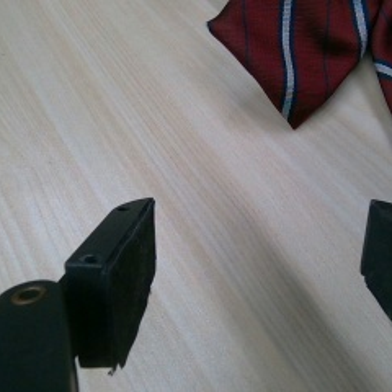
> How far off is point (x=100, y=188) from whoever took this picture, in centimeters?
Roughly 17.7 cm from the viewpoint.
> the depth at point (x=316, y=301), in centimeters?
Estimated at 14.3 cm.
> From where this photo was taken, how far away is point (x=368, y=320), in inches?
5.4 in from the camera.
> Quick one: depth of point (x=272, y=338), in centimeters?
Approximately 14.2 cm.
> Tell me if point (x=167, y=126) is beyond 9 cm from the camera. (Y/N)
Y
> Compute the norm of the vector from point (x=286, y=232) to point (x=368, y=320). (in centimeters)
Straight line: 4.8 cm.
